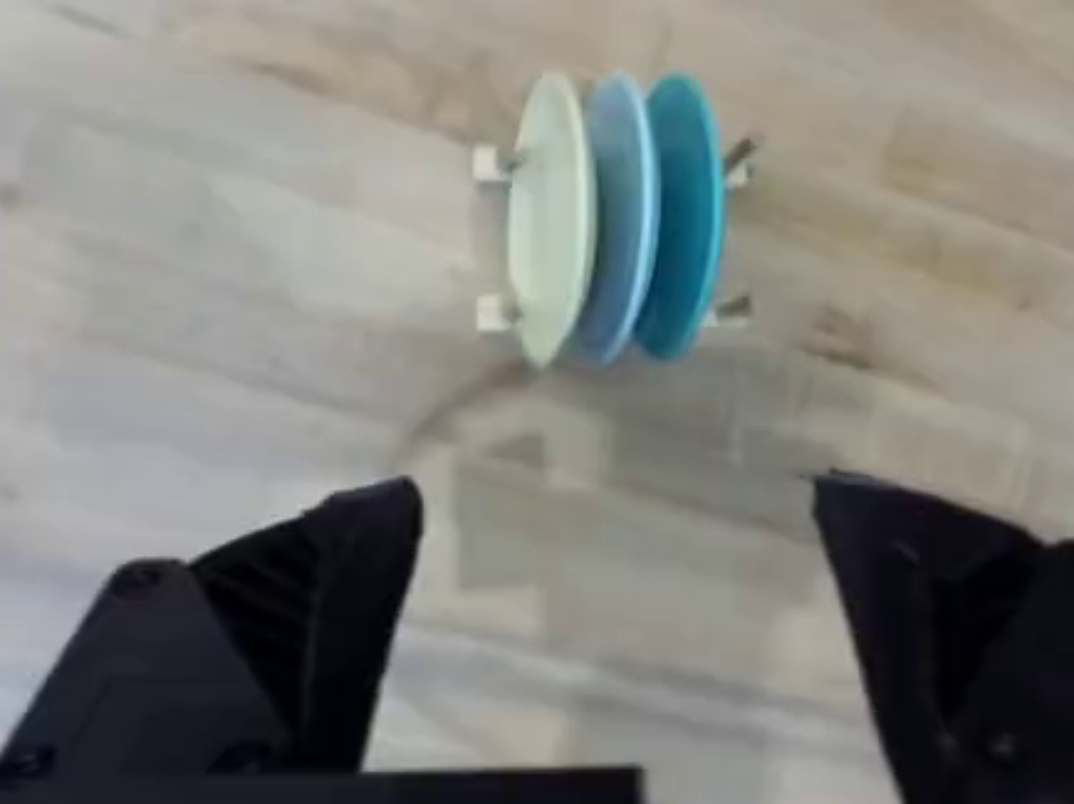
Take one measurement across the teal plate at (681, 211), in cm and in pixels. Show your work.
Physical span: about 10.3 cm
Opposite edges: (674, 356), (689, 76)
Apparent span = sqrt((689 - 674)^2 + (356 - 76)^2) = 280 px
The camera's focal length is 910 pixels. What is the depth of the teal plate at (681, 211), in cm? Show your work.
Depth = focal length * physical span / apparent span = 910 * 10.3 / 280 = 33.5 cm
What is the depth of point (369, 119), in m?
0.412
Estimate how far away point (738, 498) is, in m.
0.447
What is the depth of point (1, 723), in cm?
40.3
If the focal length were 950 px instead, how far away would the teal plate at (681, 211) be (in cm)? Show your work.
Depth = focal length * physical span / apparent span = 950 * 10.3 / 280 = 34.9 cm
